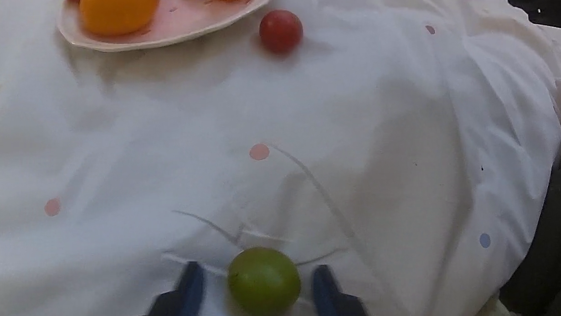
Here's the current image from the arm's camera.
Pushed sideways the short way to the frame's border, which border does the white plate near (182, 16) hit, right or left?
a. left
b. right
a

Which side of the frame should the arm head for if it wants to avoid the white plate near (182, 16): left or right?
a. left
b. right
b

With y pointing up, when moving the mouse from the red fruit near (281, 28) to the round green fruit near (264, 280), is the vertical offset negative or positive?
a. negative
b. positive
a

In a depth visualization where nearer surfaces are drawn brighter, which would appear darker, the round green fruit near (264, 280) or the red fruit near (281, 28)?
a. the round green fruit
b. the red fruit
b

